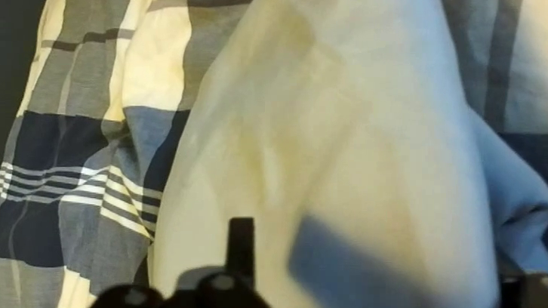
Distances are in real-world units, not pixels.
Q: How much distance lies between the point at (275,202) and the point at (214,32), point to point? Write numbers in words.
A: twenty centimetres
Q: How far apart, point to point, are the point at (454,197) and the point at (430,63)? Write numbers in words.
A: four centimetres
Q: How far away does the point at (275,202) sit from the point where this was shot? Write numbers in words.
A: twenty centimetres
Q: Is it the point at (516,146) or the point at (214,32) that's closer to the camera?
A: the point at (516,146)
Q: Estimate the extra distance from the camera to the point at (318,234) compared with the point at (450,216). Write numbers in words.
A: three centimetres
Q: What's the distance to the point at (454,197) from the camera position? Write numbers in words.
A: fifteen centimetres
